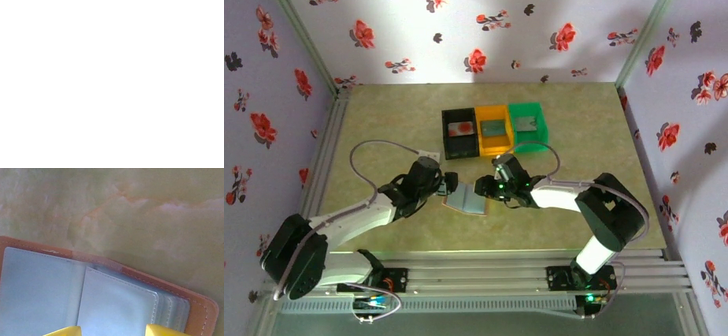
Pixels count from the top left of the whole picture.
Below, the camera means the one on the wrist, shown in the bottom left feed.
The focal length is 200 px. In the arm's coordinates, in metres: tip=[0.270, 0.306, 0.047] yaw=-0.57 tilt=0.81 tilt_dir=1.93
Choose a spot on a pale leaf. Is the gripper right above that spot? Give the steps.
Pale leaf: at (119, 308)
Where the gripper would land: (131, 326)
Offset right in the image ≈ -0.008 m
Offset up in the image ≈ 0.008 m
Image right, in the arm's axes = (cos(yaw), sin(yaw)) = (cos(-0.57), sin(-0.57)) = (0.842, -0.540)
Image up, in the arm's axes = (-sin(yaw), cos(yaw)) = (0.540, 0.842)
Move = offset right × image right + offset up × image up = -0.008 × (0.842, -0.540) + 0.008 × (0.540, 0.842) = (-0.002, 0.011) m
Target = tip + move = (0.270, 0.306) + (-0.002, 0.011) = (0.268, 0.317) m
Distance to move = √((-0.002)² + 0.011²) = 0.011 m
Lined up (within 0.02 m)? 0.011 < 0.02, so yes
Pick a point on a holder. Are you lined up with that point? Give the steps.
Holder: at (34, 293)
Where the gripper would land: (131, 326)
Offset right in the image ≈ -0.077 m
Offset up in the image ≈ 0.012 m
Image right, in the arm's axes = (cos(yaw), sin(yaw)) = (cos(-0.57), sin(-0.57)) = (0.842, -0.540)
Image up, in the arm's axes = (-sin(yaw), cos(yaw)) = (0.540, 0.842)
Move = offset right × image right + offset up × image up = -0.077 × (0.842, -0.540) + 0.012 × (0.540, 0.842) = (-0.058, 0.052) m
Target = tip + move = (0.270, 0.306) + (-0.058, 0.052) = (0.212, 0.358) m
Distance to move = √((-0.058)² + 0.052²) = 0.078 m
Lined up (within 0.02 m)? 0.078 ≥ 0.02, so no
